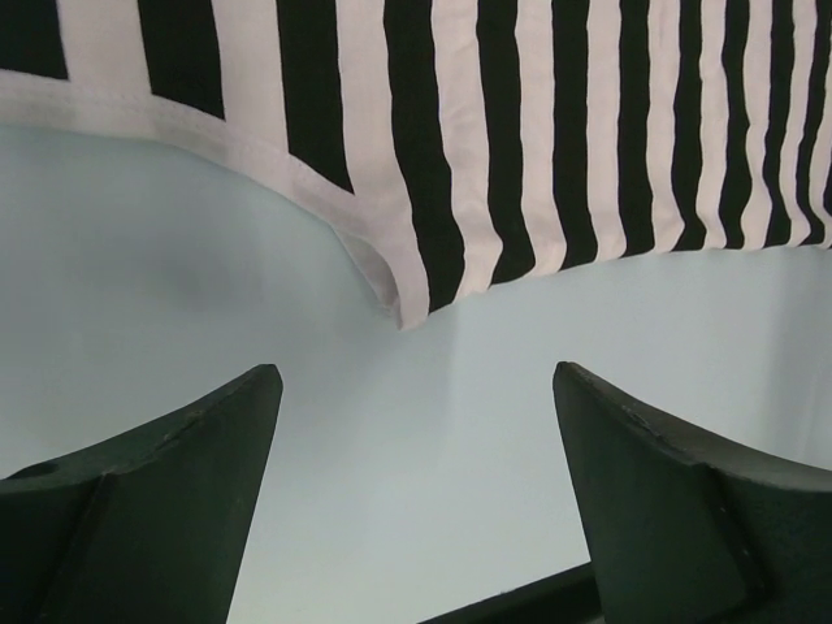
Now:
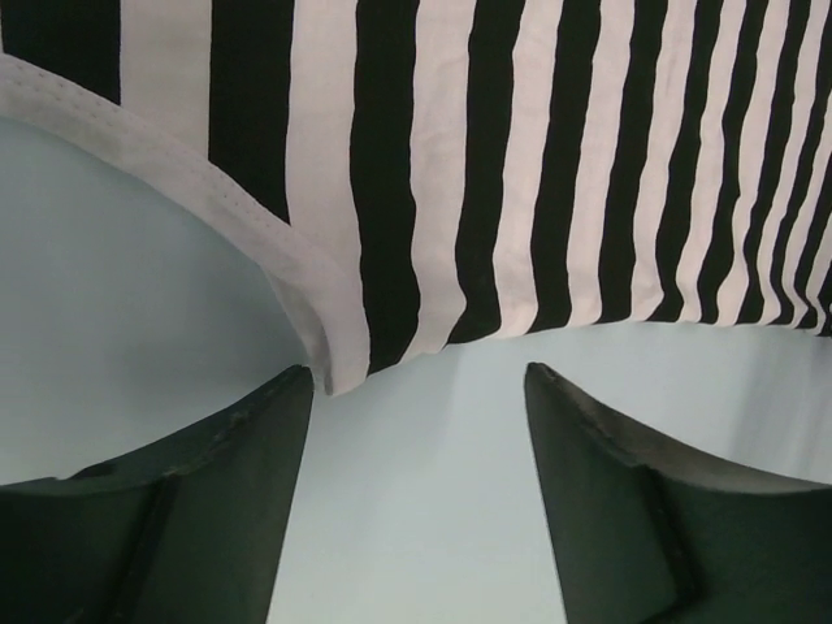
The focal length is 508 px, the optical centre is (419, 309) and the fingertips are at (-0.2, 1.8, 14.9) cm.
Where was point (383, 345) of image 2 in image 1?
[438, 284]
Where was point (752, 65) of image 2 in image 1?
[744, 4]
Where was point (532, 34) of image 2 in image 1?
[529, 13]
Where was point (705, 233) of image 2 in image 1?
[719, 164]
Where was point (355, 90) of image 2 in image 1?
[390, 83]
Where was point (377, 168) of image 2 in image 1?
[415, 142]
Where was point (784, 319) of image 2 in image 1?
[815, 238]
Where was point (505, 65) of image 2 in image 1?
[509, 44]
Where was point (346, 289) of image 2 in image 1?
[404, 241]
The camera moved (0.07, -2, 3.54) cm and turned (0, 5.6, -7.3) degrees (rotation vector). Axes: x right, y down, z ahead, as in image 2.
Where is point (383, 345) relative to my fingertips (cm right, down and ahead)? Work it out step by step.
Match in image 1: (438, 284)
Lens distortion: small
Corrected for the turn = (438, 284) rotated by (0, -5.6, 7.3) degrees = (391, 283)
Parallax in y = 283 - 345 = -62 px
Pixels from centre = 283 - 309 = -26 px
Depth = (focal length * move down - pixels from centre * move ahead) / parallax = (508 * (-2) - (-26) * 3.54) / (-62) = (-1016 - (-92.04)) / (-62) = -923.96 / (-62) = 14.9 cm
Right of the camera = (x - centre x) * depth / focal length = (383 - 419) * 14.9 / 508 = -1.1 cm
Down from the camera = (y - centre y) * depth / focal length = (345 - 309) * 14.9 / 508 = 1.1 cm
From the fingertips = (right, down, depth) - fingertips = (-1.1, 1.1, 14.9) - (-0.2, 1.8, 14.9) = (-0.9, -0.7, 0.0) cm
Between the fingers? maybe
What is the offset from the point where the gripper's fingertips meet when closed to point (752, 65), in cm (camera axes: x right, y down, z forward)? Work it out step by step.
Match in image 1: (744, 4)
Lens distortion: small
Corrected for the turn = (744, 4) rotated by (0, -5.6, 7.3) degrees = (711, 60)
Parallax in x = 711 - 752 = -41 px
Pixels from centre = 711 - 419 = 292 px
Depth = (focal length * move right - pixels from centre * move ahead) / parallax = (508 * 0.07 - 292 * 3.54) / (-41) = (35.56 - 1033.68) / (-41) = -998.12 / (-41) = 24.3 cm
Right of the camera: about 16.1 cm
Down from the camera: about -11.7 cm
From the fingertips = (right, down, depth) - fingertips = (16.1, -11.7, 24.3) - (-0.2, 1.8, 14.9) = (16.3, -13.5, 9.4) cm
Between the fingers? no
